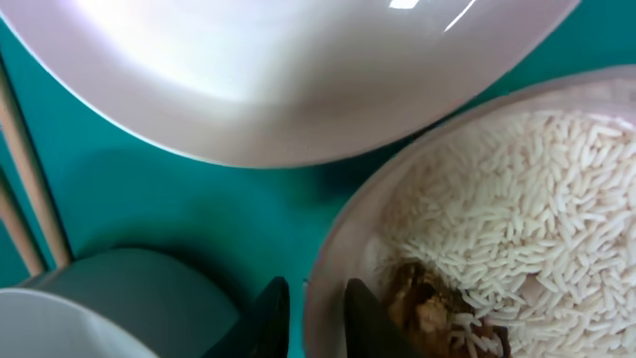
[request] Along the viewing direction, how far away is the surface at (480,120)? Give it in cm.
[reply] 9.0
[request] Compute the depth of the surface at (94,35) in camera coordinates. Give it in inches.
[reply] 4.5
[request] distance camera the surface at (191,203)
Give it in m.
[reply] 0.137
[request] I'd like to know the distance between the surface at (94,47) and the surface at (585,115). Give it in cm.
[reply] 15.7
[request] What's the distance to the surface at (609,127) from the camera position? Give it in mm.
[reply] 84
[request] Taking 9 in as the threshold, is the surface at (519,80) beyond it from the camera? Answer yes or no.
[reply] no
